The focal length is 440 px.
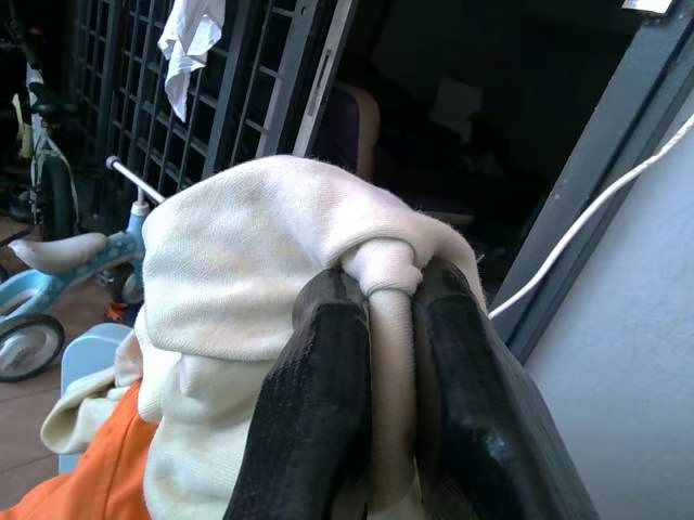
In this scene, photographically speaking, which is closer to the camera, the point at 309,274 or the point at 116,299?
the point at 309,274

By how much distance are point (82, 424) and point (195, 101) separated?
46.92 inches

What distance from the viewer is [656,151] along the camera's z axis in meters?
0.587

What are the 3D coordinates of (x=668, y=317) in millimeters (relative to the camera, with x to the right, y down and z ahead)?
(446, 90, 610)

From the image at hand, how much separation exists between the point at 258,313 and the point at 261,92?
119.8 cm

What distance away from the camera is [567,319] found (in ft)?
2.295

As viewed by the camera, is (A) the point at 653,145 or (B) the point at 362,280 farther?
(A) the point at 653,145

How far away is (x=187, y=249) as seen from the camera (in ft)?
0.344

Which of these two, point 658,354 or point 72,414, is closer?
point 72,414

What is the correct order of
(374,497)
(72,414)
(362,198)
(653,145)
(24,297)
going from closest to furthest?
(374,497), (362,198), (72,414), (653,145), (24,297)

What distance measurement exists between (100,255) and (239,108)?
0.568m

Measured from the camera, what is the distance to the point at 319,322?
0.219ft

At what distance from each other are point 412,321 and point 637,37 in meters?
0.690

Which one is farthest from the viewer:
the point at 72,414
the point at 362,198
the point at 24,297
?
the point at 24,297

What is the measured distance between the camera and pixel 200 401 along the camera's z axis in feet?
0.353

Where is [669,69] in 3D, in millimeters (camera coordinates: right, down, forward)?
(412, -234, 564)

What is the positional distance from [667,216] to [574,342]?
22.9 cm

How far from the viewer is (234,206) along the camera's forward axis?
0.104m

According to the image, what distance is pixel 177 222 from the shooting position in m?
0.105

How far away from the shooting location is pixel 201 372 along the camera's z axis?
10.5 cm

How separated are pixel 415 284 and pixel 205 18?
129.6 cm

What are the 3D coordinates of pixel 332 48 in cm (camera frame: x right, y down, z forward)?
(-3.7, -53.2, 114.3)

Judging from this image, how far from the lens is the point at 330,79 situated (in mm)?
1175
